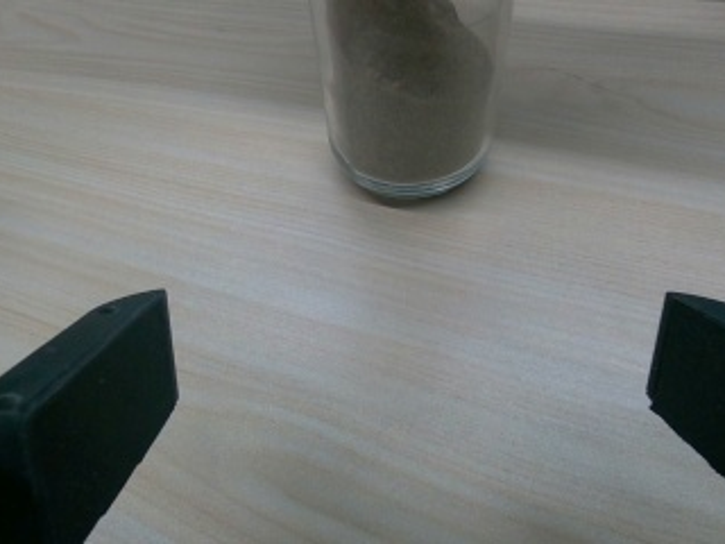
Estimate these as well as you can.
Depth to the surface at 596,143, please.
Seen from the camera, the surface at 596,143 lies at a depth of 17.9 cm.
What's the distance to the powder jar at 411,103 from the camera position?
The image puts the powder jar at 411,103 at a depth of 14.0 cm.
Which of the surface at 334,295 or the surface at 223,474 is the shorter distance from the camera?
Between the surface at 334,295 and the surface at 223,474, the one that comes first in depth is the surface at 223,474.
For this image, determine the depth of the surface at 157,511.
The surface at 157,511 appears at a camera distance of 11.3 cm.
So how far away from us is the surface at 594,32 in this picture?
The range from the camera to the surface at 594,32 is 22.7 cm.
What depth does the camera see the surface at 372,517 at?
In camera coordinates, the surface at 372,517 has a depth of 10.8 cm.
In three-dimensional space, how far apart are the powder jar at 411,103 and the surface at 157,511?
The distance separating the powder jar at 411,103 and the surface at 157,511 is roughly 12.3 cm.
How far back from the lens is the surface at 3,112?
The surface at 3,112 appears at a camera distance of 22.7 cm.
